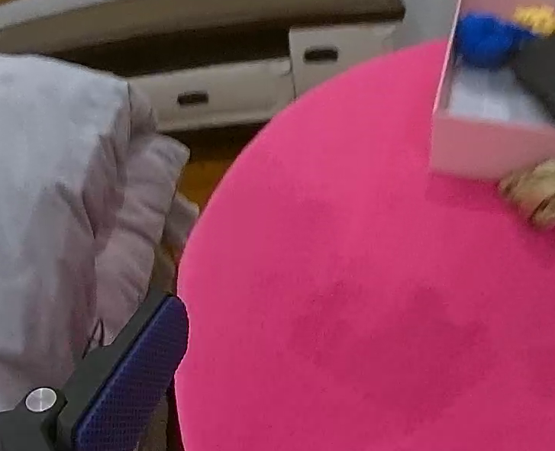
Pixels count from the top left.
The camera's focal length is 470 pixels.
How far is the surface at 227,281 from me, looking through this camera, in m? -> 0.29 m
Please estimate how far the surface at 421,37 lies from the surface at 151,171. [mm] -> 1207 mm
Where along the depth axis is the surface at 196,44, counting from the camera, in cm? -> 124 cm
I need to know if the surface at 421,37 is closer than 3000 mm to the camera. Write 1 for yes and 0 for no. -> 1
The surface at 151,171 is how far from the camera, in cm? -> 65 cm
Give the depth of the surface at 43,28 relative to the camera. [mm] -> 1360 mm
